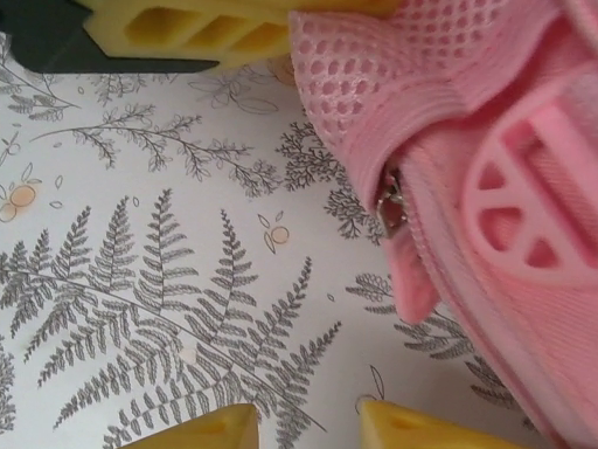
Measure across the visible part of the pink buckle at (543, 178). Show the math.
Physical size ~ 2.8 cm
Edge pixels: (512, 110), (593, 285)
Size in the image = sqrt((593 - 512)**2 + (285 - 110)**2) = 193 px
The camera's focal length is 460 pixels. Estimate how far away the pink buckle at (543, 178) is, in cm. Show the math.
Distance from the camera = focal length * physical size / size in the image = 460 * 2.8 / 193 = 6.7 cm
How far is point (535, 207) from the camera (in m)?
0.07
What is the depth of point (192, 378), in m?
0.17
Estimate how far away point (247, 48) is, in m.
0.09
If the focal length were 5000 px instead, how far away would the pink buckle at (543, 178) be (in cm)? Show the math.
Distance from the camera = focal length * physical size / size in the image = 5000 * 2.8 / 193 = 72.5 cm
